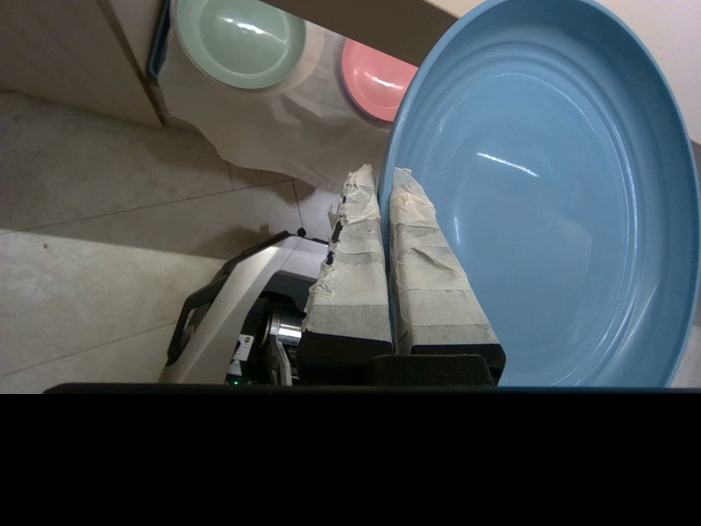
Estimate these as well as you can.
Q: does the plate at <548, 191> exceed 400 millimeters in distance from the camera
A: no
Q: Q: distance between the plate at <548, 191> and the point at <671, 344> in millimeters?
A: approximately 90 millimeters
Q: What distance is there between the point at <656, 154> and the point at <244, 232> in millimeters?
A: approximately 976 millimeters
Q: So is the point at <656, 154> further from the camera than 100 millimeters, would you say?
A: yes
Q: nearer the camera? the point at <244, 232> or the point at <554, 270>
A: the point at <554, 270>
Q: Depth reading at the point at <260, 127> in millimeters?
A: approximately 648 millimeters
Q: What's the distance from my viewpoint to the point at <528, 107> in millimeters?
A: approximately 166 millimeters
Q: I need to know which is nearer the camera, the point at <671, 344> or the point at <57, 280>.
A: the point at <671, 344>
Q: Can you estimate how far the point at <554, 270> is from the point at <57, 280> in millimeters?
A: approximately 1063 millimeters
